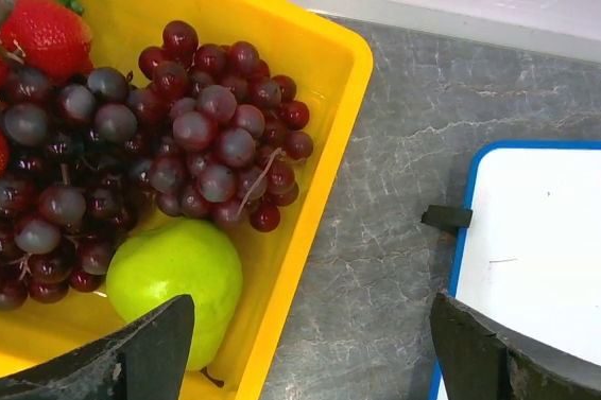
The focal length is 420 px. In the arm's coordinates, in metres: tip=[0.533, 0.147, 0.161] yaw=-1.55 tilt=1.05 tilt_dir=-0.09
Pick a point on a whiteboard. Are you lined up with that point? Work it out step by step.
Whiteboard: pixel (556, 260)
Spot straight below the gripper: (284, 310)
Error right in the image: about 0.175 m
Error up in the image: about 0.031 m
Image right, in the arm's axes = (cos(yaw), sin(yaw)) = (cos(-1.55), sin(-1.55)) = (0.021, -1.000)
Image up, in the arm's axes = (-sin(yaw), cos(yaw)) = (1.000, 0.021)
Move = error right * image right + error up * image up = 0.175 * (0.021, -1.000) + 0.031 * (1.000, 0.021) = (0.035, -0.174) m
Goal = tip + move = (0.533, 0.147) + (0.035, -0.174) = (0.568, -0.027) m
Length of the move = sqrt(0.035^2 + (-0.174)^2) = 0.177 m
Lined up (within 0.02 m)? 0.177 >= 0.02, so no
